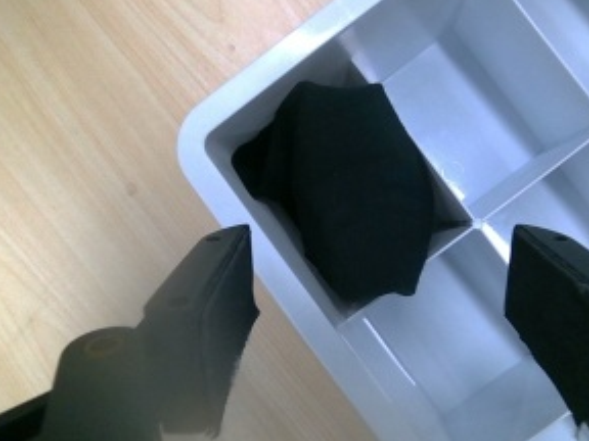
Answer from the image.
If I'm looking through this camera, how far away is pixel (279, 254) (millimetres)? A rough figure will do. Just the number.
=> 135
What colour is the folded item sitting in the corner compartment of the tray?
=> Black
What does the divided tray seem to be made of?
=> Smooth plastic
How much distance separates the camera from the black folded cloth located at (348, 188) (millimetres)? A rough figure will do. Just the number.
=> 155
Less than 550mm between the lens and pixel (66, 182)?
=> yes
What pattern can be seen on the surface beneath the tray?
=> It has a light wood-grain pattern with a few small darker marks.
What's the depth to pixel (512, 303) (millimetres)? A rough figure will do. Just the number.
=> 95
